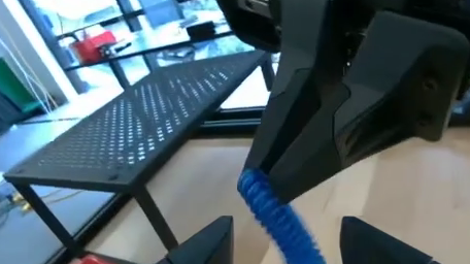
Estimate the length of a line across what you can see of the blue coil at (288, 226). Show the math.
Real size ≈ 1.1 cm
Opposite edges: (272, 237), (299, 220)
Size in the image = sqrt((299 - 272)^2 + (237 - 220)^2) = 32 px
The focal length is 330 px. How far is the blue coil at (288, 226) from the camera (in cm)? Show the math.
Distance from the camera = focal length * real size / size in the image = 330 * 1.1 / 32 = 11.3 cm
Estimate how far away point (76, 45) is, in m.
2.364
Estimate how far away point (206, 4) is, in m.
3.279
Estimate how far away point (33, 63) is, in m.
4.235
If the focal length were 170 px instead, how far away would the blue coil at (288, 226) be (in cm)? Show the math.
Distance from the camera = focal length * real size / size in the image = 170 * 1.1 / 32 = 5.8 cm
